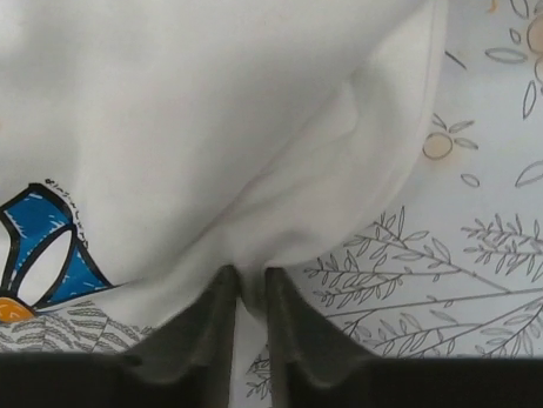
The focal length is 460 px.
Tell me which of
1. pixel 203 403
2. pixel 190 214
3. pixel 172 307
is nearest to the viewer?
pixel 203 403

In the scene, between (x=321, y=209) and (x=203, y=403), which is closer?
(x=203, y=403)

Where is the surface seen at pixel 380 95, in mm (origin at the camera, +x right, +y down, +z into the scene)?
(29, -29, 127)

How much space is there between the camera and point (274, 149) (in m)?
0.123

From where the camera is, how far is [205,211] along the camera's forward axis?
127mm

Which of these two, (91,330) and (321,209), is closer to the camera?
(321,209)

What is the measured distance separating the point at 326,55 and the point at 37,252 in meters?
0.101

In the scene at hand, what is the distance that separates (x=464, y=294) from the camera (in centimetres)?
14.6

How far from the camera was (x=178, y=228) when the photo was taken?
0.128m

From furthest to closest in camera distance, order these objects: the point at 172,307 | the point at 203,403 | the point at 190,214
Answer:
1. the point at 172,307
2. the point at 190,214
3. the point at 203,403

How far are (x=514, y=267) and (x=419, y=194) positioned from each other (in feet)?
0.123

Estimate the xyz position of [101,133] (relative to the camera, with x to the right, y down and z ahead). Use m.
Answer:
(-0.045, -0.018, 0.120)

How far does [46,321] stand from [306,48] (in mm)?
131

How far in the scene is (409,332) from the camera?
15.0 centimetres

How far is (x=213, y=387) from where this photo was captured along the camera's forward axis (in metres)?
0.074

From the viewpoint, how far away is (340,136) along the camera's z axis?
133 mm

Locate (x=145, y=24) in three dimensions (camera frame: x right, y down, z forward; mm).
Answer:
(-30, -42, 108)

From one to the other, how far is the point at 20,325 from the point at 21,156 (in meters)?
0.076

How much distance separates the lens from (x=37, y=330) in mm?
163

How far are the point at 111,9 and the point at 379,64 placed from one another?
68 millimetres

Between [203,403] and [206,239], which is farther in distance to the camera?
[206,239]

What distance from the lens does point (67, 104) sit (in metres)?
0.117
